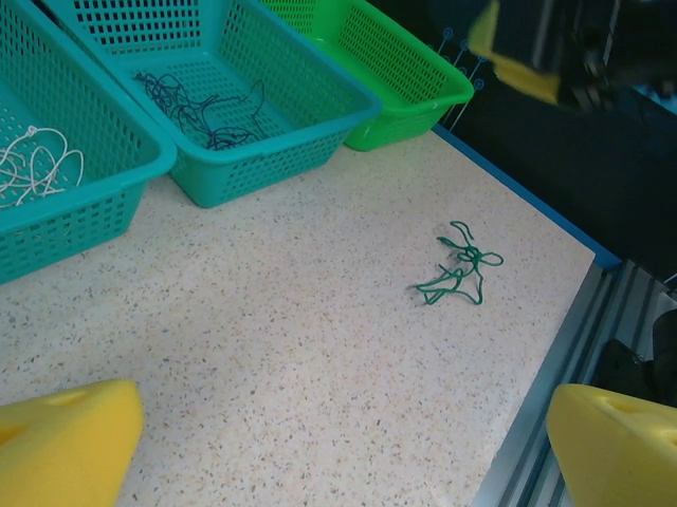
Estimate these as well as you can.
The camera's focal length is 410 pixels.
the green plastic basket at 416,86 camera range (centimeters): 71.4
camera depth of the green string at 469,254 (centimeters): 52.8
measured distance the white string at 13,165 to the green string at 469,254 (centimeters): 50.5
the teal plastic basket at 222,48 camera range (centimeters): 61.9
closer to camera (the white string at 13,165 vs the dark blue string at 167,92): white string
